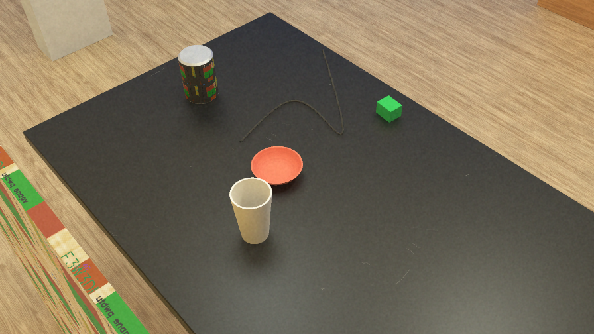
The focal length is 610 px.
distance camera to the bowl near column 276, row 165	1.2 m
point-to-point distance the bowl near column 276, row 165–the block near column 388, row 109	0.3 m
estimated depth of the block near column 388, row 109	1.3 m
